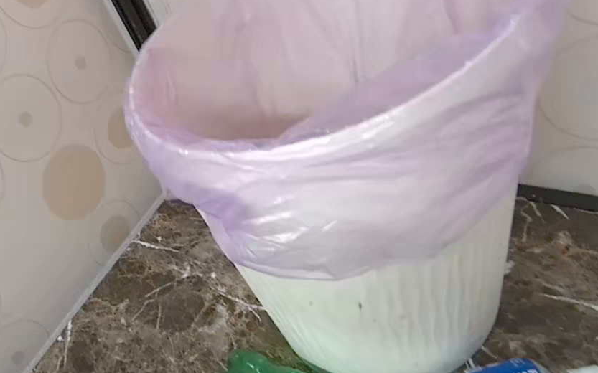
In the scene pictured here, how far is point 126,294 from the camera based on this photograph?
0.615 meters

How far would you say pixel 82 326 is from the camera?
1.954 ft

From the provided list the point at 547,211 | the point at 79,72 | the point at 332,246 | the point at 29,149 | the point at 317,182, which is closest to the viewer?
the point at 317,182

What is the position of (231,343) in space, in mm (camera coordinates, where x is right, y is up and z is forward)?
(-78, -166, 522)

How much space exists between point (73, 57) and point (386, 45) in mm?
422

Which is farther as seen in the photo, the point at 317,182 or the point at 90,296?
the point at 90,296

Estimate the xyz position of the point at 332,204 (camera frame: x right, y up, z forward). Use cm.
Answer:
(1.4, -0.9, 24.6)

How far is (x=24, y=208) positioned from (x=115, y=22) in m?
0.283

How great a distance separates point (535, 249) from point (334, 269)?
1.032 feet

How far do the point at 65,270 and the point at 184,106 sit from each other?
0.407 meters

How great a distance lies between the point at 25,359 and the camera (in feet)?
2.032

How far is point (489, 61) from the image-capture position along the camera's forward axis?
240 millimetres

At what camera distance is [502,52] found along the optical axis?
24.2 centimetres

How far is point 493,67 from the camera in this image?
0.242 m

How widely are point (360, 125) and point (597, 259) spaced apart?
0.364 meters

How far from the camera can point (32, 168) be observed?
600 mm

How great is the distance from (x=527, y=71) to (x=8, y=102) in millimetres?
565

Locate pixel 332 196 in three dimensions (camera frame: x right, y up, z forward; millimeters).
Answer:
(14, -6, 244)

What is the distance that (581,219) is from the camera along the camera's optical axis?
523 mm

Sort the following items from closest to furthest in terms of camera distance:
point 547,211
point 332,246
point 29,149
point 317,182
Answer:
point 317,182, point 332,246, point 547,211, point 29,149

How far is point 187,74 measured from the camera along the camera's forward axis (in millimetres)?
397

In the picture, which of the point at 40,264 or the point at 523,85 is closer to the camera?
the point at 523,85

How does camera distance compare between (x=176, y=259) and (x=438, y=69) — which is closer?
(x=438, y=69)
